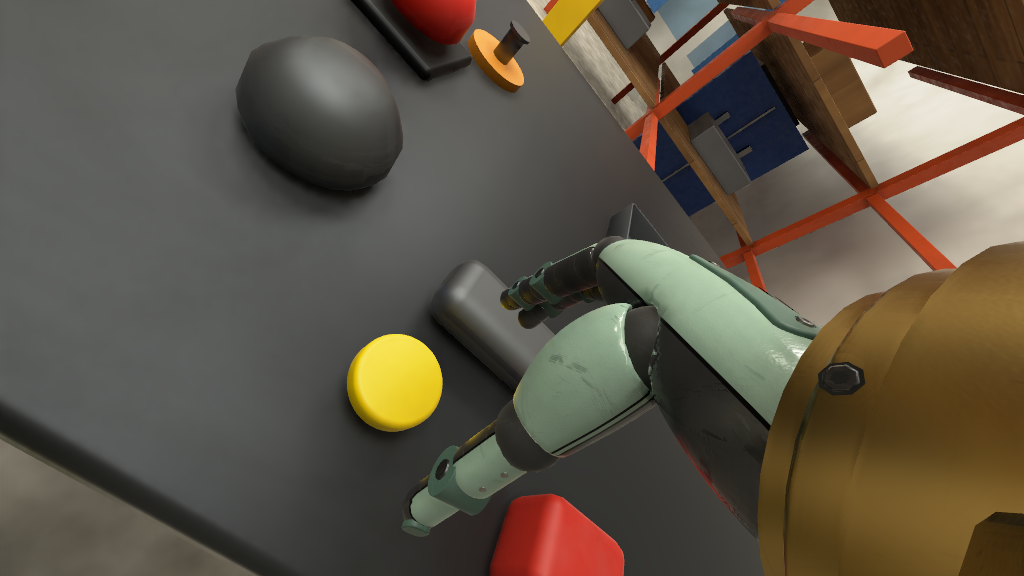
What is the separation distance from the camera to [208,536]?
0.554ft

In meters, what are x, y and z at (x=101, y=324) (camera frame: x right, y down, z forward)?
(-0.196, 0.017, 0.173)

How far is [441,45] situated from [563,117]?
32.9 centimetres

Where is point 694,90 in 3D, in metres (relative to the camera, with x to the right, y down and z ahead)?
(1.151, -1.246, 2.285)

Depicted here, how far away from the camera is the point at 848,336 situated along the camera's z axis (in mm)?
42

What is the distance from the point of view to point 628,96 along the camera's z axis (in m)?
5.909

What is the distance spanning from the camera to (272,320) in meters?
0.223

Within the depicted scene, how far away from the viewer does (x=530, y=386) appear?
0.086 meters

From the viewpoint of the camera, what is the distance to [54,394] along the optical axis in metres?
0.154

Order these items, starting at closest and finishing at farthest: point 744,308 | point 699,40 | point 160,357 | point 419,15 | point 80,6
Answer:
point 744,308 → point 160,357 → point 80,6 → point 419,15 → point 699,40

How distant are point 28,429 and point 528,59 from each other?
0.835m

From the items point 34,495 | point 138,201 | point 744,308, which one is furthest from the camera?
point 34,495

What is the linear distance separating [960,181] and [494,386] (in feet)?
13.020

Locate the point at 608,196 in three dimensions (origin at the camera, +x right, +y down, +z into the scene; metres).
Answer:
(0.193, -0.183, 0.723)

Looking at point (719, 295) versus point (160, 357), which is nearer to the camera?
point (719, 295)

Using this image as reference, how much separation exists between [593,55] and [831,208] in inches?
168.06

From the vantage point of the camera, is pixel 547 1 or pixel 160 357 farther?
pixel 547 1

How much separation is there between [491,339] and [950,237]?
11.507 feet

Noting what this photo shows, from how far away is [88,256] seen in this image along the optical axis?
7.07 inches

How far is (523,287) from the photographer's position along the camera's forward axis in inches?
6.42

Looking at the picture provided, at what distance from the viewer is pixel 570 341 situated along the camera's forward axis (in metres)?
0.081

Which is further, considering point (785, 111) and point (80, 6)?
point (785, 111)

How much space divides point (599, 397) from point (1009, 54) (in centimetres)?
353.5
